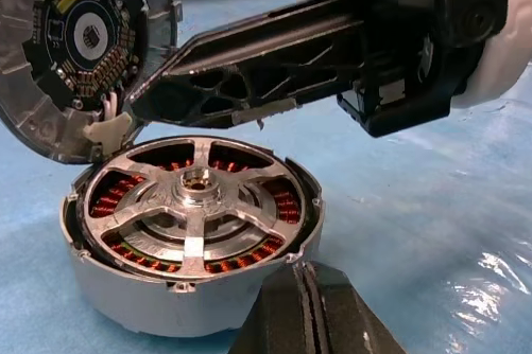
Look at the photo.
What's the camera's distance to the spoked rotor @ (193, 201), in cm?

15.1 centimetres

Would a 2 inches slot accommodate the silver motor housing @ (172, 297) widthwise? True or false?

false

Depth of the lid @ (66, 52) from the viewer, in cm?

13.8 centimetres

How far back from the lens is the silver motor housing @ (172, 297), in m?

0.131 metres

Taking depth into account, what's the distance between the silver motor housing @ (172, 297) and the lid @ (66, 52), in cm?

8.8 centimetres

